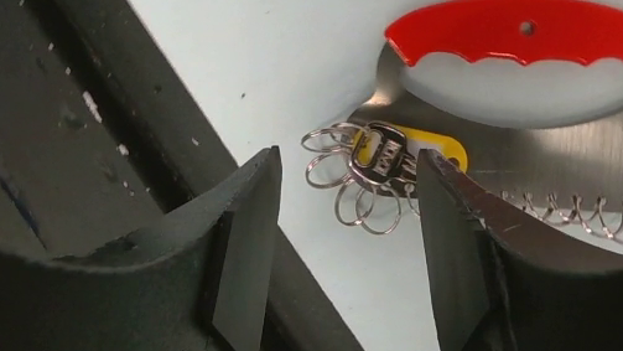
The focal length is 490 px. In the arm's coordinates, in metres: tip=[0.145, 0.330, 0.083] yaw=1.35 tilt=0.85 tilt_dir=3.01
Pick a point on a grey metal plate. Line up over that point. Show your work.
Grey metal plate: pixel (596, 145)
Going straight down, the gripper lands at: (364, 137)
Gap right in the picture: about 0.100 m
Gap up in the picture: about -0.004 m
Picture right, in the arm's axes = (cos(yaw), sin(yaw)) = (cos(1.35), sin(1.35)) = (0.219, 0.976)
Picture up, in the arm's axes = (-sin(yaw), cos(yaw)) = (-0.976, 0.219)
Move = gap right * picture right + gap up * picture up = 0.100 * (0.219, 0.976) + (-0.004) * (-0.976, 0.219) = (0.026, 0.097) m
Goal = tip + move = (0.145, 0.330) + (0.026, 0.097) = (0.171, 0.427) m
Distance to move = sqrt(0.026^2 + 0.097^2) = 0.100 m
Lined up before the move (within 0.02 m)? 0.100 >= 0.02, so no
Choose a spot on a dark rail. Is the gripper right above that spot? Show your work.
Dark rail: pixel (50, 53)
Going straight down, the gripper lands at: (364, 137)
Gap right in the picture: about -0.146 m
Gap up in the picture: about 0.038 m
Picture right, in the arm's axes = (cos(yaw), sin(yaw)) = (cos(1.35), sin(1.35)) = (0.219, 0.976)
Picture up, in the arm's axes = (-sin(yaw), cos(yaw)) = (-0.976, 0.219)
Move = gap right * picture right + gap up * picture up = -0.146 * (0.219, 0.976) + 0.038 * (-0.976, 0.219) = (-0.069, -0.134) m
Goal = tip + move = (0.145, 0.330) + (-0.069, -0.134) = (0.076, 0.196) m
Distance to move = sqrt((-0.069)^2 + (-0.134)^2) = 0.151 m
Lined up (within 0.02 m)? 0.151 >= 0.02, so no
